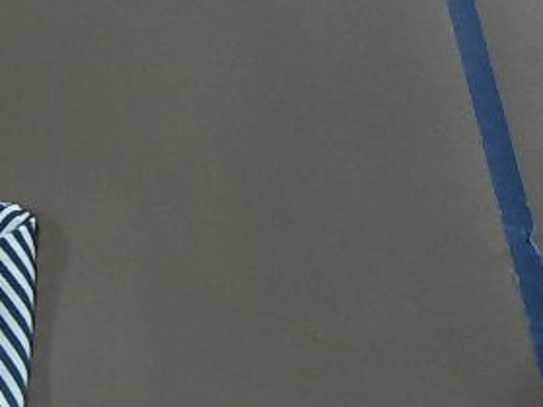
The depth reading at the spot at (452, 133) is 320 mm.
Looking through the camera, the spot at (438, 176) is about 317 mm away.
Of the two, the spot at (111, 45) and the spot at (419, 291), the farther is the spot at (111, 45).
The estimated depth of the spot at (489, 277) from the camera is 298 mm.
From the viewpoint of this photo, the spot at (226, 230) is 343 mm away.
